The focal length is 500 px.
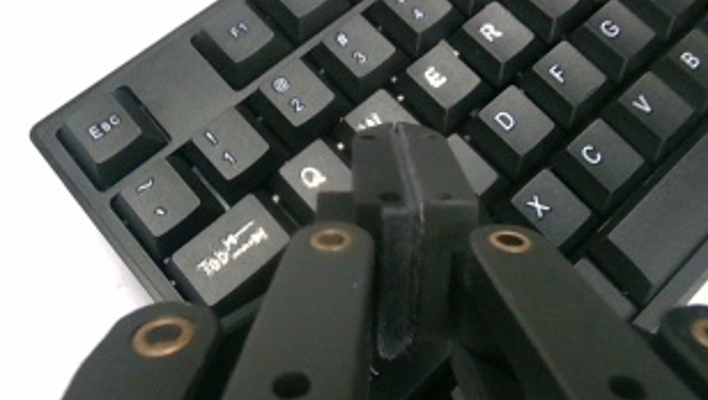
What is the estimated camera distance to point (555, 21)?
0.401 ft

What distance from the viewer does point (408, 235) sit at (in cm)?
8.3

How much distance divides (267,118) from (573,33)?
78mm

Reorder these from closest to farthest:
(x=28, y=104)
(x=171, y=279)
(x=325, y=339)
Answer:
(x=325, y=339) < (x=171, y=279) < (x=28, y=104)

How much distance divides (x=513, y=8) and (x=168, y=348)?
11.3 cm

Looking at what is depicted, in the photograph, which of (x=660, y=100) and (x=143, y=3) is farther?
(x=143, y=3)

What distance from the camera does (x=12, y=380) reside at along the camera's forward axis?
112 millimetres

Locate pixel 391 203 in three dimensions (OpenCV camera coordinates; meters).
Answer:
(0.006, 0.001, 0.084)

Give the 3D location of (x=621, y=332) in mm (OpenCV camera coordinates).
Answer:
(33, 16, 60)

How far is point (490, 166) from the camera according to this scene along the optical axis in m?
0.113

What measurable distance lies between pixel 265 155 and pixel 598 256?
2.98 inches

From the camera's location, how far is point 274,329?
0.199ft

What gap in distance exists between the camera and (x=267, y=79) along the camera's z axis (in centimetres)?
11.7

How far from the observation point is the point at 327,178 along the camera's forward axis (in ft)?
0.354

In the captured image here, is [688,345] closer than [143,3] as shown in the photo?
Yes

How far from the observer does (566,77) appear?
0.384ft

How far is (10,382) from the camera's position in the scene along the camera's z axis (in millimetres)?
112

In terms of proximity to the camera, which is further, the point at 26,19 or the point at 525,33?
the point at 26,19

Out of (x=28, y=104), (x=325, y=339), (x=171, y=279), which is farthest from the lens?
(x=28, y=104)

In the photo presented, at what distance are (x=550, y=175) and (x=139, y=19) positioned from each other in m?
0.119

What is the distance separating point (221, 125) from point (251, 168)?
0.041 ft

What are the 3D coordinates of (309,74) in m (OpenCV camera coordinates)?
(-0.010, -0.029, 0.116)
